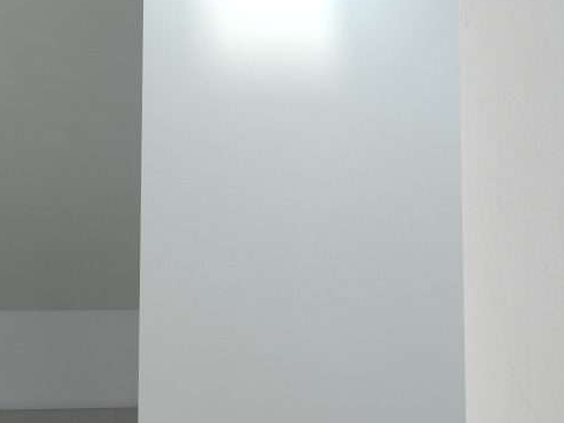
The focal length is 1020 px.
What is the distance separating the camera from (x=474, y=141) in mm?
1971

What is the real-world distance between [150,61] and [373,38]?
1.08 meters

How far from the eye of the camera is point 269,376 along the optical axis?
4807 mm

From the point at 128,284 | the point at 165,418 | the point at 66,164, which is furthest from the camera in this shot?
the point at 128,284

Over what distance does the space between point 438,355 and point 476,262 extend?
303 centimetres

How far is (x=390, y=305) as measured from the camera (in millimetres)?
4891

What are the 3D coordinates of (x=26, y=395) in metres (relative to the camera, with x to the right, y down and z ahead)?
(-2.38, 1.71, 9.62)

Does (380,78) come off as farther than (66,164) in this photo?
No

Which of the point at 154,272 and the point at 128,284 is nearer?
the point at 154,272

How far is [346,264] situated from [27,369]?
559 cm

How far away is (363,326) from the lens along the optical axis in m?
4.87

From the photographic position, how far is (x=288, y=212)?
484cm

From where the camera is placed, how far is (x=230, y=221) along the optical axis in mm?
4806

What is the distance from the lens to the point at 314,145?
4870 mm

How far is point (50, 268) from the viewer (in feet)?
30.0

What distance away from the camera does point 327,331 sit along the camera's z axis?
4850 millimetres

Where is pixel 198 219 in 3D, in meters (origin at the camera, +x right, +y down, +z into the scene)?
(-0.39, 0.03, 4.79)

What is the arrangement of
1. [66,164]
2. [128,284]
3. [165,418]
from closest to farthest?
1. [165,418]
2. [66,164]
3. [128,284]

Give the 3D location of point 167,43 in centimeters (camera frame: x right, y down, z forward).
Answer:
(-54, -79, 480)

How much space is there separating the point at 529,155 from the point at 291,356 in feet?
10.7

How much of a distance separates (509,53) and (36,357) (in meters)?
8.47

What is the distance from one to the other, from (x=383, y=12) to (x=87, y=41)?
2.84 metres

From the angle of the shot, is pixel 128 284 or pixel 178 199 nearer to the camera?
pixel 178 199
